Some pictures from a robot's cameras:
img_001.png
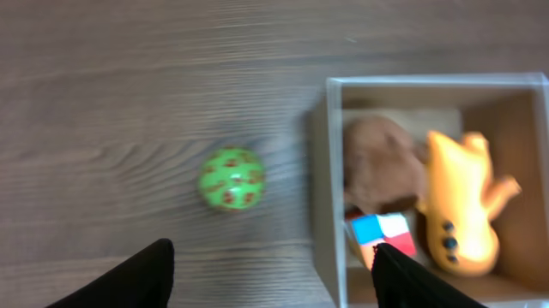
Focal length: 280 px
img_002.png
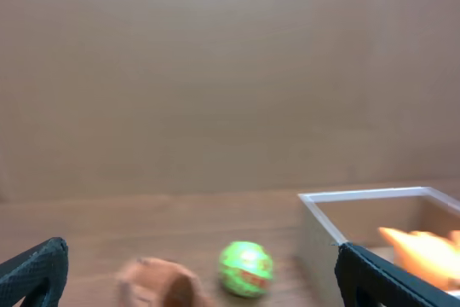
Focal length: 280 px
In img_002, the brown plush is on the left.
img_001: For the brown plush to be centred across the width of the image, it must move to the left.
